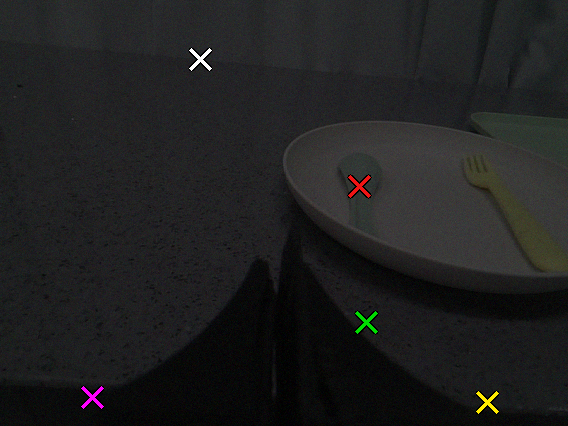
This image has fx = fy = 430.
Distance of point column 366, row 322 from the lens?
roughly 0.214 m

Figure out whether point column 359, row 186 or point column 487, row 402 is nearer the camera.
point column 487, row 402

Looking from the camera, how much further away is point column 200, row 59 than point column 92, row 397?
roughly 0.570 m

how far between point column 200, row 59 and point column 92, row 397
roughly 0.650 m

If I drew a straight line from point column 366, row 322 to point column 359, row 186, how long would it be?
roughly 0.123 m

